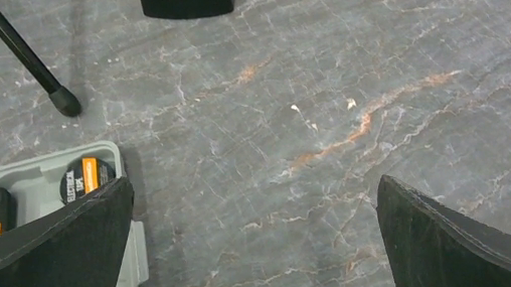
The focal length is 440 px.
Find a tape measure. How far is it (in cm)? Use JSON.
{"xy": [89, 174], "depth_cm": 33.2}
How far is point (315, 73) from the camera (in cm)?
38.6
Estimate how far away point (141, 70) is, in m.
0.404
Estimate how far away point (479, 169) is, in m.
0.328
